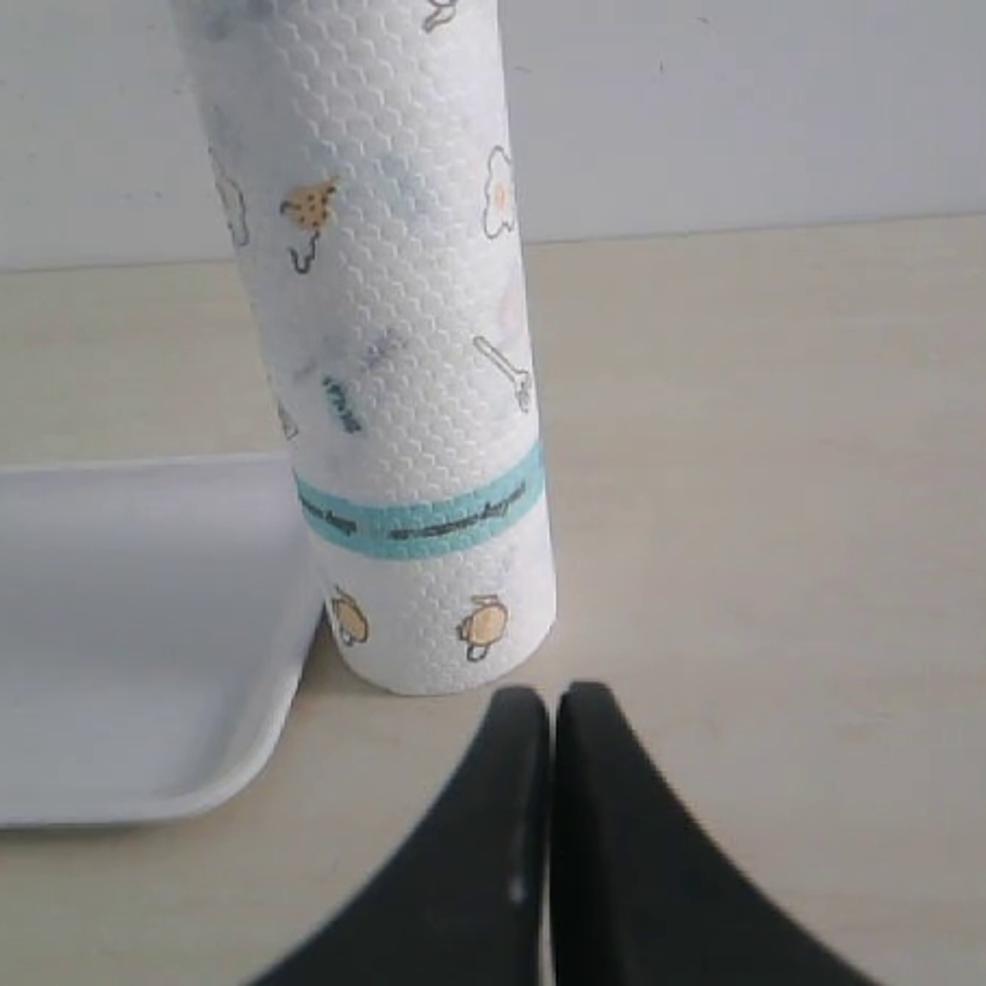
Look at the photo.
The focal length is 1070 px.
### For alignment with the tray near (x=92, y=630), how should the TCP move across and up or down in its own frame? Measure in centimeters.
17 cm left, 12 cm down.

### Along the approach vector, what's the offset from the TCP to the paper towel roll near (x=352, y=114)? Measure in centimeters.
About 17 cm.

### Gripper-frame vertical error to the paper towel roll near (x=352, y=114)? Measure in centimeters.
6 cm up.

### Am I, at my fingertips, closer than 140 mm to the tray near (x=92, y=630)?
Nope.

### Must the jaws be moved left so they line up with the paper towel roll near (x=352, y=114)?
Yep.

